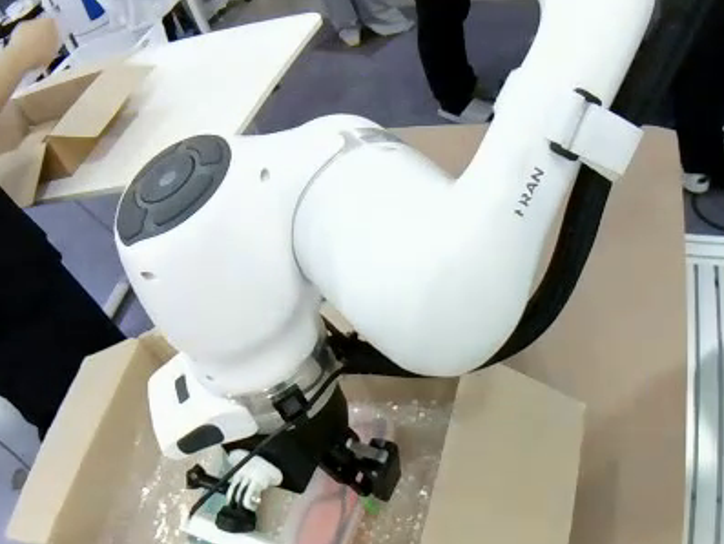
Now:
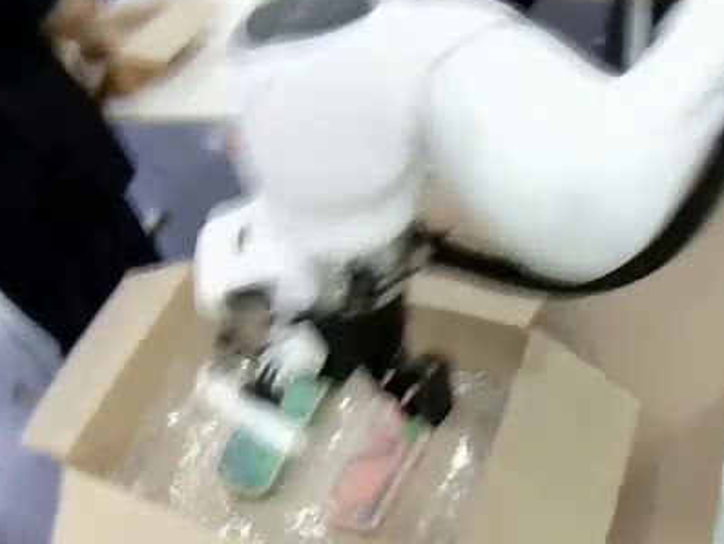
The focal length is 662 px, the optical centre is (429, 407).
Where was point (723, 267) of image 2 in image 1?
[660, 250]
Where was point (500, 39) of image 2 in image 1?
moved
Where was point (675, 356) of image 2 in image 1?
[622, 350]
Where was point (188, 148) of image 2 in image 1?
hidden
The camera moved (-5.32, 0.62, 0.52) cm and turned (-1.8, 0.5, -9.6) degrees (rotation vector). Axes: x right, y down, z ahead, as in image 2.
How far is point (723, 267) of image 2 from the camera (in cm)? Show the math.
Same point in image 1: (660, 250)
Lens distortion: too large to triangulate
Estimated depth ≈ 70.2 cm
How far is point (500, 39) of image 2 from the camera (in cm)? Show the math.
Same point in image 1: it moved, so can't triangulate
Estimated depth ≈ 26.8 cm
